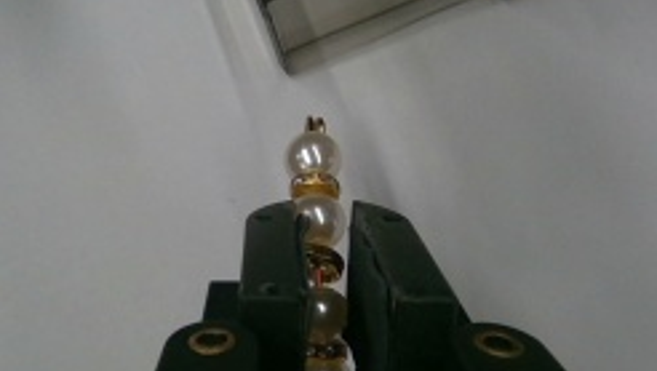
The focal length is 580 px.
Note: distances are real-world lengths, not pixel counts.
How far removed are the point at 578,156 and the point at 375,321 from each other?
0.10 metres

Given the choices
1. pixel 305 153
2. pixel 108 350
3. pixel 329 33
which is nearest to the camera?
pixel 305 153

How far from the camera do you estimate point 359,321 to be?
8.9 centimetres

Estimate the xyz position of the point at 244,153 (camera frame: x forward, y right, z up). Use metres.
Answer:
(0.158, -0.024, 0.009)

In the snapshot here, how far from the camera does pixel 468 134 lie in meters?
0.16

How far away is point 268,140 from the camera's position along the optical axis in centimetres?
15.9

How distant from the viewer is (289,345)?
7.3 centimetres

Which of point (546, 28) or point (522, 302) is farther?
point (546, 28)

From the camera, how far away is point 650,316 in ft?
0.47

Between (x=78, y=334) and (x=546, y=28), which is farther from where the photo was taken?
(x=546, y=28)

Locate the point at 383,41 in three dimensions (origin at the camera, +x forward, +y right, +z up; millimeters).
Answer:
(167, 15, 40)

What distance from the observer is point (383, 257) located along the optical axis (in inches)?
3.31

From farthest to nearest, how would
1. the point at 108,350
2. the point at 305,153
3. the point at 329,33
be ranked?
the point at 329,33
the point at 108,350
the point at 305,153

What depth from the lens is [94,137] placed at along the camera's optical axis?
16.2cm

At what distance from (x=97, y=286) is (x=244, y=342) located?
97 mm

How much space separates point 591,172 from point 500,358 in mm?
99

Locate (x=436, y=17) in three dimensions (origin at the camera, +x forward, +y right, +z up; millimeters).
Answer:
(168, 29, 47)

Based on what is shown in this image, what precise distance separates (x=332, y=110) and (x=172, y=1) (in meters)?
0.06

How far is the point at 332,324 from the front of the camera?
0.09m

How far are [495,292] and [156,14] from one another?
12.4cm

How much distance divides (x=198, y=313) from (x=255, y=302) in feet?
0.26

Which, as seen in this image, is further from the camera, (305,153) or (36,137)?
(36,137)

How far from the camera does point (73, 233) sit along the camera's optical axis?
0.504 feet
